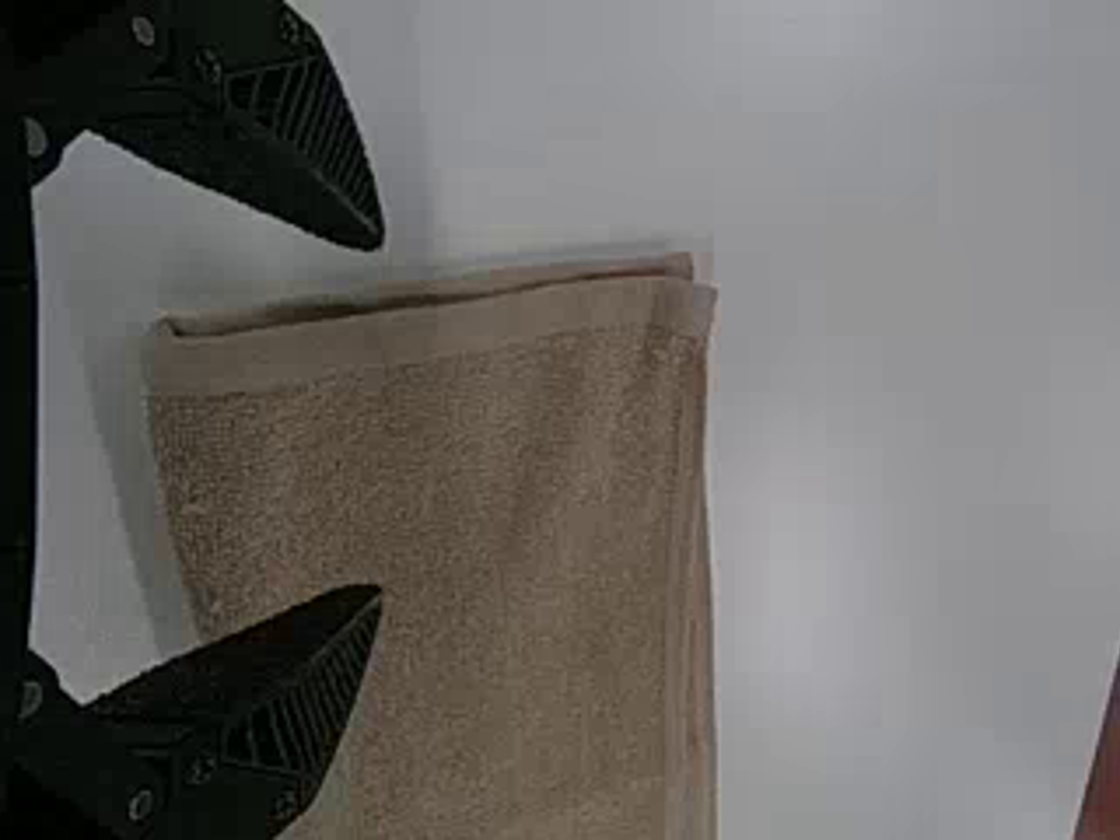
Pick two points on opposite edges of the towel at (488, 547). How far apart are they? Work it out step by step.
Physical span ≈ 17.2 cm
Edge pixels: (173, 547), (705, 547)
Span in the image = 705 - 173 = 532 px
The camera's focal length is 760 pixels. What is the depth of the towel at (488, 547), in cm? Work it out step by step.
Distance = focal length * physical span / span in the image = 760 * 17.2 / 532 = 24.6 cm
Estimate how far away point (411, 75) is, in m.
0.20
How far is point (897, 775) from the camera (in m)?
0.41
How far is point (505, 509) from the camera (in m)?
0.25
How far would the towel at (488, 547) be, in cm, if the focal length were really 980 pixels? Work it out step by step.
Distance = focal length * physical span / span in the image = 980 * 17.2 / 532 = 31.7 cm
